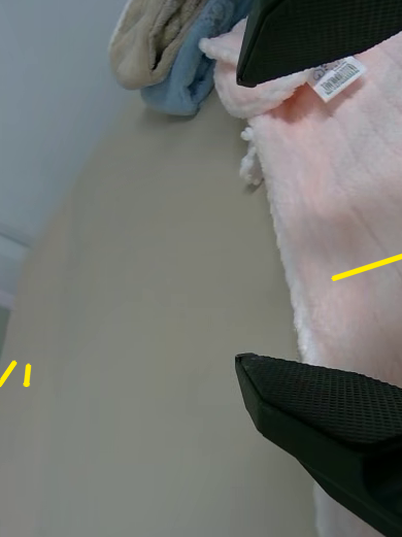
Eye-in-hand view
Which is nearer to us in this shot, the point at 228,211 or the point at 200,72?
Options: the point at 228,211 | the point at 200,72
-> the point at 228,211
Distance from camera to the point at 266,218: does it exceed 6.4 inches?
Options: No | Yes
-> Yes
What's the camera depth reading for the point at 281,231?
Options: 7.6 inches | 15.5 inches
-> 7.6 inches
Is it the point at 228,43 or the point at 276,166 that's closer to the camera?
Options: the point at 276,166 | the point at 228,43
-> the point at 276,166
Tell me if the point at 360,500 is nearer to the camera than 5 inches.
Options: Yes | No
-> Yes
